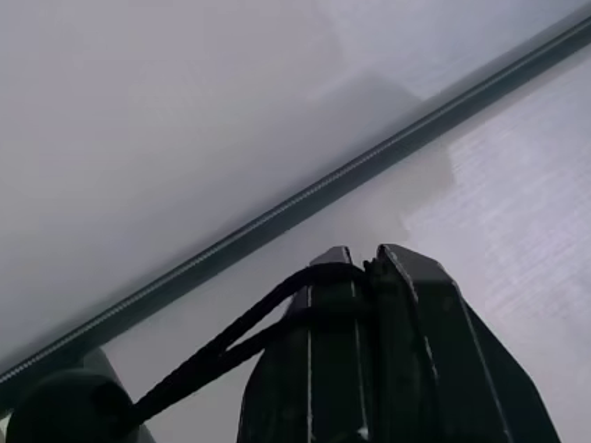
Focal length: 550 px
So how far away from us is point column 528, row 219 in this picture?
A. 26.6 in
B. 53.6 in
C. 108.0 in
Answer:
A.
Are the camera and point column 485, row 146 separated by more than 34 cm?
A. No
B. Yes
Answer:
B.
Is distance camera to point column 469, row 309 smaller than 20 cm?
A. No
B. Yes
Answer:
B.
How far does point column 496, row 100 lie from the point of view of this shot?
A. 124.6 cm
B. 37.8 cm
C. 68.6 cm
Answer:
C.
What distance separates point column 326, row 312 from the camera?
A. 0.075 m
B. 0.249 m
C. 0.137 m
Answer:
A.
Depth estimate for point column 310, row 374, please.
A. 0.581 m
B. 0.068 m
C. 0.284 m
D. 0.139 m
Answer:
B.
